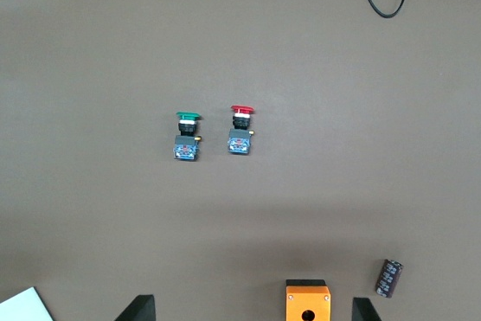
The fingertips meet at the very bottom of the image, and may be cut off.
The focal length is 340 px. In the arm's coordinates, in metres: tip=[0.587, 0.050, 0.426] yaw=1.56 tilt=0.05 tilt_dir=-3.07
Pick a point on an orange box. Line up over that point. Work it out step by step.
Orange box: at (308, 295)
Going straight down, the gripper lands at: (271, 202)
Error right in the picture ≈ 0.060 m
Error up in the picture ≈ -0.147 m
Picture right, in the arm's axes = (cos(yaw), sin(yaw)) = (cos(1.56), sin(1.56)) = (0.011, 1.000)
Picture up, in the arm's axes = (-sin(yaw), cos(yaw)) = (-1.000, 0.011)
Move = error right × picture right + error up × picture up = 0.060 × (0.011, 1.000) + (-0.147) × (-1.000, 0.011) = (0.148, 0.058) m
New position = tip + move = (0.587, 0.050) + (0.148, 0.058) = (0.735, 0.108) m
Distance to move = √(0.148² + 0.058²) = 0.159 m
Lined up before moving (within 0.02 m)? 0.159 ≥ 0.02, so no
